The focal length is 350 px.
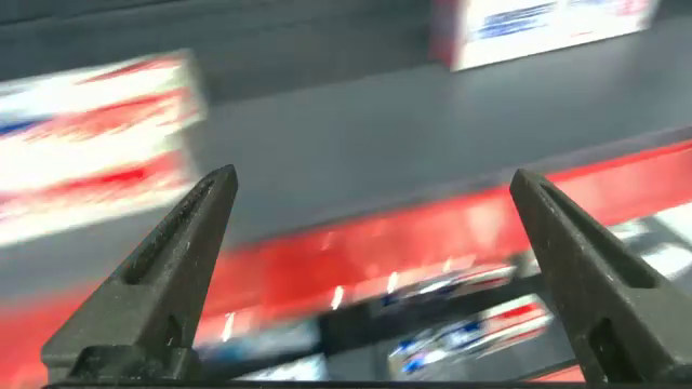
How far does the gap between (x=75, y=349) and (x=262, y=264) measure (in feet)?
0.353

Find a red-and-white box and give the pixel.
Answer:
[93,136]

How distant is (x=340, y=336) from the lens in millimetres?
543

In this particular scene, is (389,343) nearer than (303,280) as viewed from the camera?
No

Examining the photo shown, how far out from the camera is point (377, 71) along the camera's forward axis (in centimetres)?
30.2

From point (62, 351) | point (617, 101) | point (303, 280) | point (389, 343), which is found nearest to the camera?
point (62, 351)

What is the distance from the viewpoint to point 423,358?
47.3cm

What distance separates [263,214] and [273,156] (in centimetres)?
5.1

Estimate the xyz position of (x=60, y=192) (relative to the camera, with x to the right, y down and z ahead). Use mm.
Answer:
(-146, -3, 179)

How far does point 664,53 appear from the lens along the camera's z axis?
0.306m

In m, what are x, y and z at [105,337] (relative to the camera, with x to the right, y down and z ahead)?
(-0.045, 0.026, 0.066)

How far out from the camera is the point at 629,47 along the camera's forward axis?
318 millimetres

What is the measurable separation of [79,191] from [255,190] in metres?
0.089

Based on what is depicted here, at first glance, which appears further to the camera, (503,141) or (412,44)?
(412,44)

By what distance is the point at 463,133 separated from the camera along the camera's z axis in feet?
0.754

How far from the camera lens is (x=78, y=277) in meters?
0.163

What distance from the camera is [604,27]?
0.323 meters

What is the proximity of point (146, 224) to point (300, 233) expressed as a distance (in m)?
0.083
